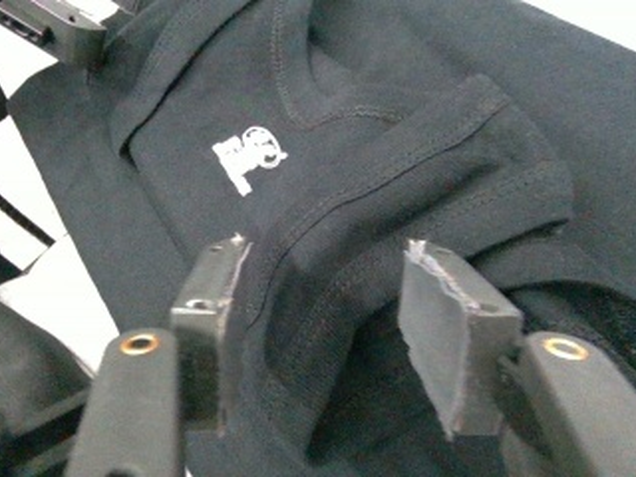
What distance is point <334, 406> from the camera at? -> 13.7 cm
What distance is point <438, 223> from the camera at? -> 12.6 cm
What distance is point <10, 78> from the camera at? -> 26.5 cm
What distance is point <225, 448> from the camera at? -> 14.5 cm
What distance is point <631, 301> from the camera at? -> 12.2 cm
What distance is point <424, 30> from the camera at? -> 19.1 cm
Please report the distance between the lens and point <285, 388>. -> 12.1 cm
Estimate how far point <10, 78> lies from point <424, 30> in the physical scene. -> 25.8 cm
